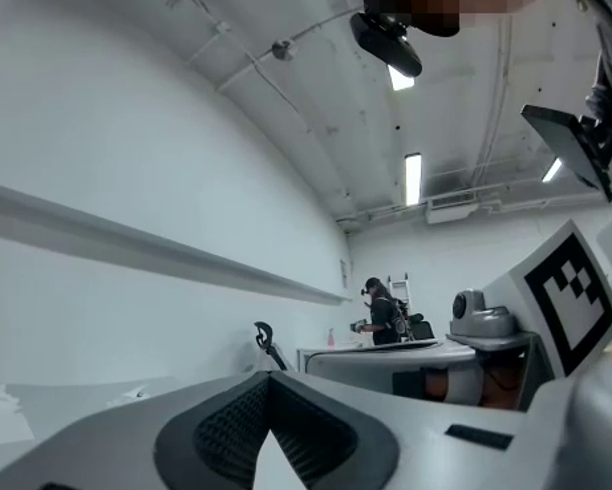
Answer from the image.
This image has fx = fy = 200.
<question>Out of pixel (286,352) and pixel (356,294), which is closer in?</question>
<answer>pixel (286,352)</answer>
<question>Distance of pixel (122,389) from the lens?</question>
<answer>1.6 ft</answer>
<question>Determine the distance from pixel (275,237) to pixel (428,206).</question>
<answer>10.7 ft</answer>
<question>Can you see whether pixel (428,206) or pixel (275,237) is farther from the camera?</question>
<answer>pixel (428,206)</answer>
<question>Say whether pixel (226,124) is located less than 10 ft from the camera that shot this.</question>
<answer>yes</answer>
